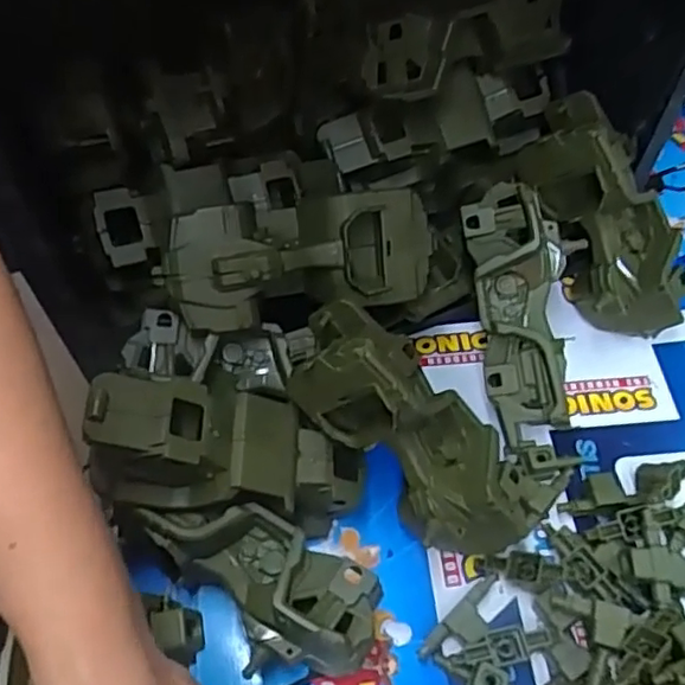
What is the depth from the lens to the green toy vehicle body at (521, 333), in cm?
48.8
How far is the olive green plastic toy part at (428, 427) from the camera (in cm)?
44.3
